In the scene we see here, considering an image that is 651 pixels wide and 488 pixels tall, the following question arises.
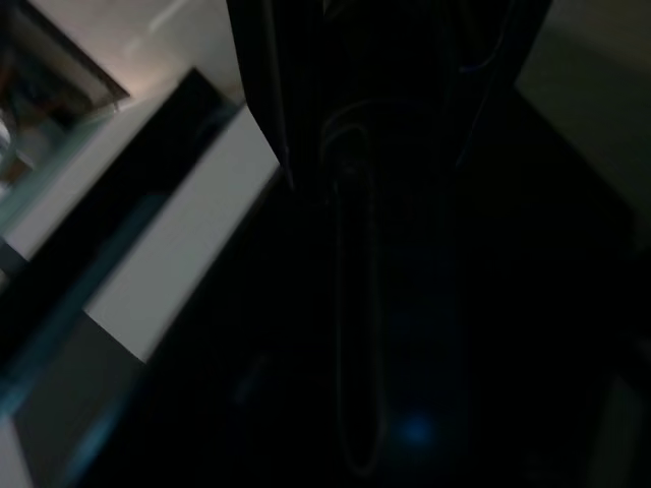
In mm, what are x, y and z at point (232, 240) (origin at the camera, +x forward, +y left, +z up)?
(692, 160, 15)

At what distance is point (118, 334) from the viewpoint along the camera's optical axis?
28.72 inches

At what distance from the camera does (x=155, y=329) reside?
66.9 centimetres

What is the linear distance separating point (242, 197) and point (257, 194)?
41 millimetres

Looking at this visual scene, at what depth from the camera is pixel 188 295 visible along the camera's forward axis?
26.41 inches

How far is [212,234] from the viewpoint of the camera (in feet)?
2.428

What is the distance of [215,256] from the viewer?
2.264ft

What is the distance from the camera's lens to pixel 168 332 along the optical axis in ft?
2.118

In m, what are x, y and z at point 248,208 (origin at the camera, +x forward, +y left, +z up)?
(0.717, 0.136, 0.071)

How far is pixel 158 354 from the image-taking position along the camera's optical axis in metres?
0.617

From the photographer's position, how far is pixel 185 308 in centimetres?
65.6

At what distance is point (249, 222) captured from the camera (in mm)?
696

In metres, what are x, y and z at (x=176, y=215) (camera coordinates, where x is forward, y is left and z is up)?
(0.878, 0.325, 0.074)
